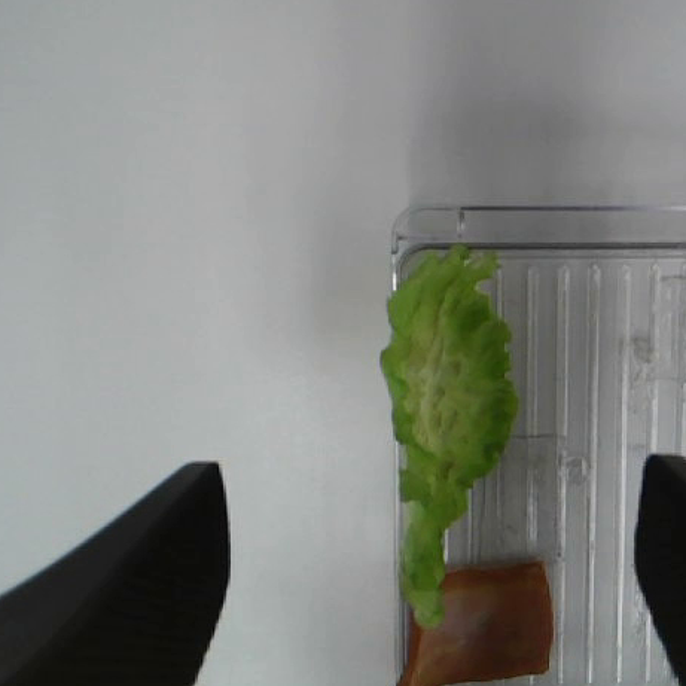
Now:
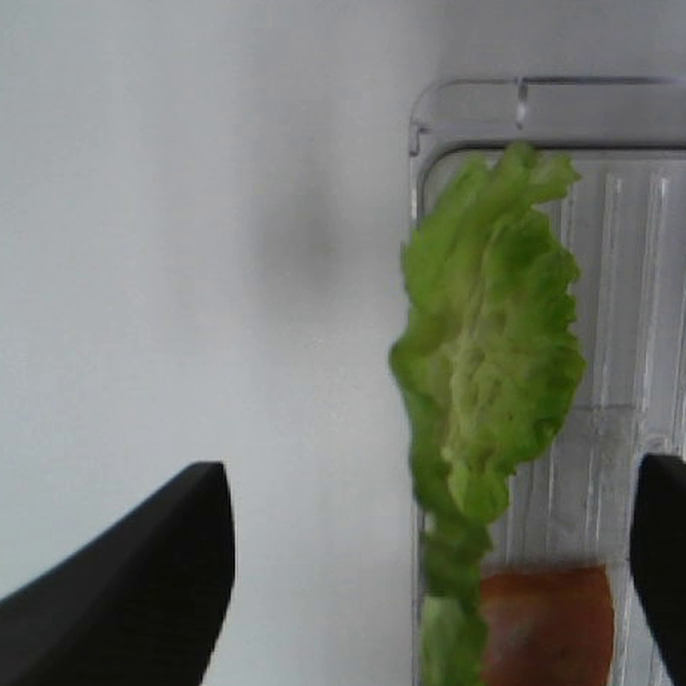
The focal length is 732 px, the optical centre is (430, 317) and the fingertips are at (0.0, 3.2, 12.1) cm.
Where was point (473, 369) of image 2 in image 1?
[437, 400]
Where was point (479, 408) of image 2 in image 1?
[442, 431]
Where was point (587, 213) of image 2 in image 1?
[514, 295]
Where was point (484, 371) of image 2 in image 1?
[445, 403]
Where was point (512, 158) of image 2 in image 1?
[454, 252]
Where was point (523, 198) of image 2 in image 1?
[462, 276]
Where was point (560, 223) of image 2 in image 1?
[497, 304]
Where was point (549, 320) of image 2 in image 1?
[492, 369]
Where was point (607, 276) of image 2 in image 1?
[532, 339]
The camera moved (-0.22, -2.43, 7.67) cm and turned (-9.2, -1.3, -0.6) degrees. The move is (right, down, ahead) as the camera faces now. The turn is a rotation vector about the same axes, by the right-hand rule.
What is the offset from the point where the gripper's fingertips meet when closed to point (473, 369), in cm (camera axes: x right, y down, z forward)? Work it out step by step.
Match in image 1: (437, 400)
Lens distortion: small
Without the rotation = (437, 400) rotated by (9.2, 1.3, 0.6) degrees = (453, 282)
Disparity in y = 282 - 369 = -87 px
Pixels from centre = 282 - 317 = -35 px
Depth = (focal length × move down - pixels from centre × move ahead) / disparity = (732 × (-2.43) - (-35) × 7.67) / (-87) = (-1778.76 - (-268.45)) / (-87) = -1510.31 / (-87) = 17.4 cm
Right of the camera = (x - centre x) × depth / focal length = (473 - 430) × 17.4 / 732 = 1.0 cm
Down from the camera = (y - centre y) × depth / focal length = (369 - 317) × 17.4 / 732 = 1.2 cm
From the fingertips = (right, down, depth) - fingertips = (1.0, 1.2, 17.4) - (0.0, 3.2, 12.1) = (1.0, -2.0, 5.3) cm
If I closed now, would that point be between the fingertips? no
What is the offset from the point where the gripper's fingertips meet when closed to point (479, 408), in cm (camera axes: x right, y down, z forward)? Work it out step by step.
Match in image 1: (442, 431)
Lens distortion: small
Without the rotation = (442, 431) rotated by (9.2, 1.3, 0.6) degrees = (458, 313)
Disparity in y = 313 - 408 = -95 px
Pixels from centre = 313 - 317 = -4 px
Depth = (focal length × move down - pixels from centre × move ahead) / disparity = (732 × (-2.43) - (-4) × 7.67) / (-95) = (-1778.76 - (-30.68)) / (-95) = -1748.08 / (-95) = 18.4 cm
Right of the camera = (x - centre x) × depth / focal length = (479 - 430) × 18.4 / 732 = 1.2 cm
Down from the camera = (y - centre y) × depth / focal length = (408 - 317) × 18.4 / 732 = 2.3 cm
From the fingertips = (right, down, depth) - fingertips = (1.2, 2.3, 18.4) - (0.0, 3.2, 12.1) = (1.2, -0.9, 6.3) cm
If I closed now, would that point be between the fingertips? no
